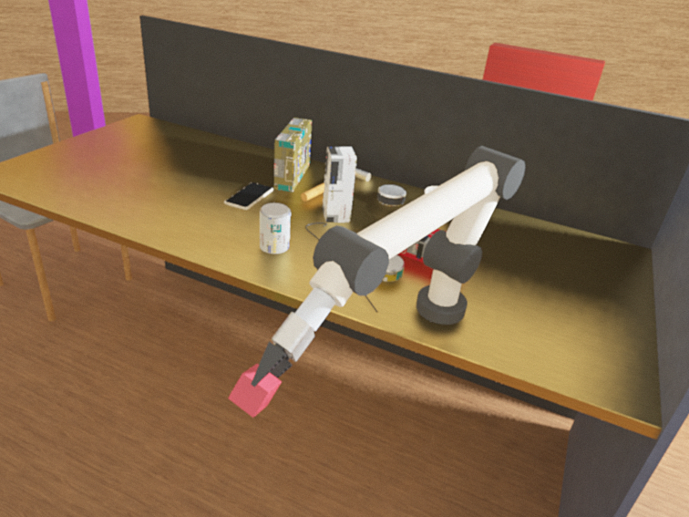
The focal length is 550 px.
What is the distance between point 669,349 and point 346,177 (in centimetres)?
84.3

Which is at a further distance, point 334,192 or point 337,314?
point 334,192

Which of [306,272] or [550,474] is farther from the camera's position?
[550,474]

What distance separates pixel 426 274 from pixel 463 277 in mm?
224

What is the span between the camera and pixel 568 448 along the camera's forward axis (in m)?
1.905

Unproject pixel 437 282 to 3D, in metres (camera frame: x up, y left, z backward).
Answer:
(-0.050, -0.199, -1.172)

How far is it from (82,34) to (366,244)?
227.3cm

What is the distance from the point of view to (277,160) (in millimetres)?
1635

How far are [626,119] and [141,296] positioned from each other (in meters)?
1.988

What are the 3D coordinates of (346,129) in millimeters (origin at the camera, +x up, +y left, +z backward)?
(442, -8, -1880)

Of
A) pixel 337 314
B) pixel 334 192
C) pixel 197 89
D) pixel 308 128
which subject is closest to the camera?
pixel 337 314

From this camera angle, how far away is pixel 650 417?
3.340 ft

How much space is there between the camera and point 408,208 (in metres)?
0.962

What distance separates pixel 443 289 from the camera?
46.12 inches

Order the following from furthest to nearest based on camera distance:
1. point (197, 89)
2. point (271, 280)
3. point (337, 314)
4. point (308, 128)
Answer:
point (197, 89) → point (308, 128) → point (271, 280) → point (337, 314)

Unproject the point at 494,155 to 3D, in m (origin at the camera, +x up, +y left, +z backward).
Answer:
(0.209, -0.305, -1.114)

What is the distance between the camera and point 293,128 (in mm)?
1698

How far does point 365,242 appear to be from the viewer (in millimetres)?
863

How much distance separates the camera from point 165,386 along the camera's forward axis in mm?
2003

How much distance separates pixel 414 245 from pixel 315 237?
263 mm

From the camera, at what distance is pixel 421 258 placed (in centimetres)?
139.8

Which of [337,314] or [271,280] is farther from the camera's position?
[271,280]

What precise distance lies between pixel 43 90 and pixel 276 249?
61.29 inches
